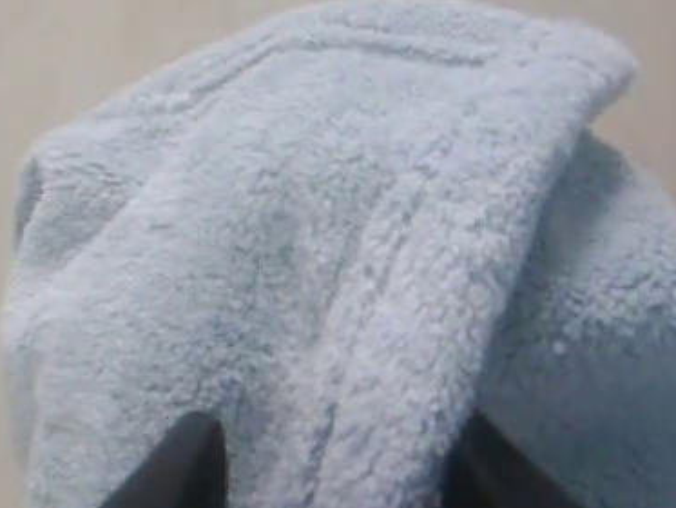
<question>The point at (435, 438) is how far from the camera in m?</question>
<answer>0.106 metres</answer>
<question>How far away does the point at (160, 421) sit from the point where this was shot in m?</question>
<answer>0.145 metres</answer>
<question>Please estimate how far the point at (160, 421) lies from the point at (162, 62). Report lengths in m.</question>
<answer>0.176 metres</answer>
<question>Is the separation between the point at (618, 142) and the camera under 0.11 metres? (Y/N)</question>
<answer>N</answer>
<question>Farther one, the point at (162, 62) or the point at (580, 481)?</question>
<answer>The point at (162, 62)</answer>
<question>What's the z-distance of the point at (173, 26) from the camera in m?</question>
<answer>0.293 metres</answer>
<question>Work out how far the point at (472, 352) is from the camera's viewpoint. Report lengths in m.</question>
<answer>0.110 metres</answer>
